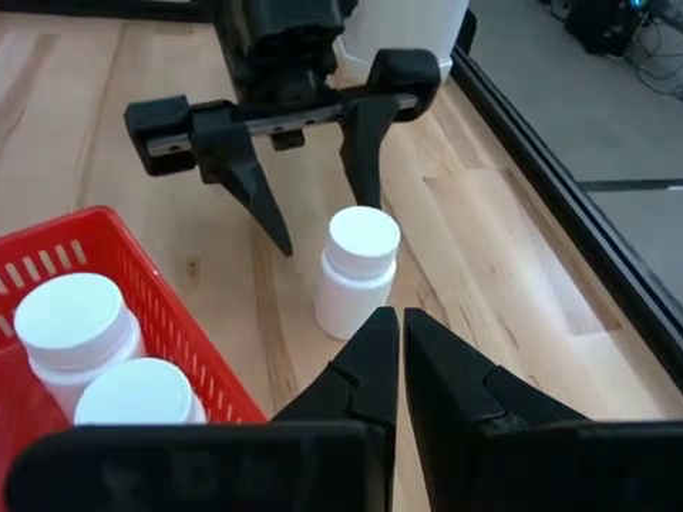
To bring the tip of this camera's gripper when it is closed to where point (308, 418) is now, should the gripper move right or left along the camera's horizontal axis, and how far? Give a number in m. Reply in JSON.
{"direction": "left", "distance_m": 0.021}

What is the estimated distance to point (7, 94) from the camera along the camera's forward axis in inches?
15.39

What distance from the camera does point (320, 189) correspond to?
356mm

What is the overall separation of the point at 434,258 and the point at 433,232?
26mm

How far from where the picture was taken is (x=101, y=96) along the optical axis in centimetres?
40.7

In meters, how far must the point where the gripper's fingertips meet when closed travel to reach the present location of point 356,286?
0.124

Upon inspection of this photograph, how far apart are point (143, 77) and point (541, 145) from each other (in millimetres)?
371

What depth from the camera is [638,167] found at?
2101 mm

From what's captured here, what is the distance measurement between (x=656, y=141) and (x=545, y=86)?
2.165 feet

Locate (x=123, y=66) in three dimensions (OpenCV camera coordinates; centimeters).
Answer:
(-20.6, -18.0, 44.7)

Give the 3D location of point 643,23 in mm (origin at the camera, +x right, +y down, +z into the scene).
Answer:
(2042, -1571, 2990)

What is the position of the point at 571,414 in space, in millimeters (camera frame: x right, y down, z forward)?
(31, 21, 61)

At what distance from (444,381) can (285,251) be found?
0.642 ft

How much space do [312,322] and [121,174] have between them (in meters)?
0.185

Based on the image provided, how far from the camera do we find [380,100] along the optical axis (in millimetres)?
273

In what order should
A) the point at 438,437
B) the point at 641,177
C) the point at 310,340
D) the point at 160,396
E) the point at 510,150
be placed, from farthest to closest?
the point at 641,177 > the point at 510,150 > the point at 310,340 > the point at 160,396 > the point at 438,437

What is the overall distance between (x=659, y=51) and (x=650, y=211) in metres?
1.906

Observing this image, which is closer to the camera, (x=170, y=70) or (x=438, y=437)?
(x=438, y=437)

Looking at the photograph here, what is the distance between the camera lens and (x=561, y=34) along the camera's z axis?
3.203 meters

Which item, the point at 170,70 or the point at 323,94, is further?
the point at 170,70

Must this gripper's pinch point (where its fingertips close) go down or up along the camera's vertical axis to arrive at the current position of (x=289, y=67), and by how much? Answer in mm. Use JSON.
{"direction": "up", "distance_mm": 125}

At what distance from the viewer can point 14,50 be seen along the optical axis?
0.440 m

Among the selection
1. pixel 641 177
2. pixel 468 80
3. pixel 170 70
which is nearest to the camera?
pixel 170 70

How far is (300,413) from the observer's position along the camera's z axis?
0.062m

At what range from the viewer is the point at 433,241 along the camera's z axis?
33.2cm

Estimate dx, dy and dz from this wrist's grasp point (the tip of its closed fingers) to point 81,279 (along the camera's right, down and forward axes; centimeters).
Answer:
(-11.8, -0.9, 7.8)
